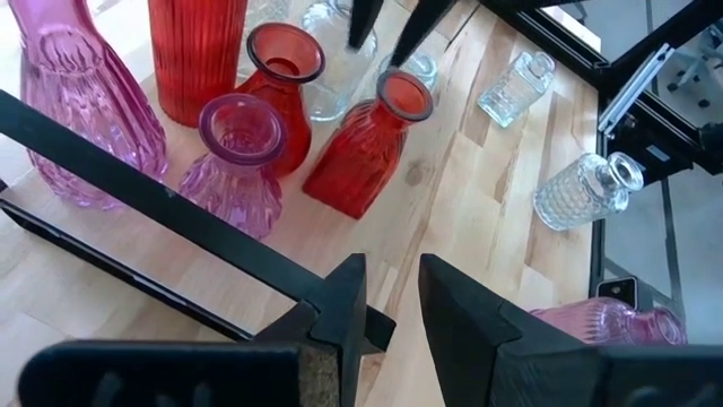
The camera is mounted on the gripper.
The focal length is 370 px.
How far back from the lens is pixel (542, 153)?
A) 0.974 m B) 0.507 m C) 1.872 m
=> B
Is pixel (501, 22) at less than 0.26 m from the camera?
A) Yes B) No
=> B
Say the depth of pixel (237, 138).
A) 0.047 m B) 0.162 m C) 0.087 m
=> B
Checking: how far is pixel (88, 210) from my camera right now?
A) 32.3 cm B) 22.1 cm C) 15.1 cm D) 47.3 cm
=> B
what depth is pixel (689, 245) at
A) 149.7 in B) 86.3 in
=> B
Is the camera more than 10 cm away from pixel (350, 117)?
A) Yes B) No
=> A
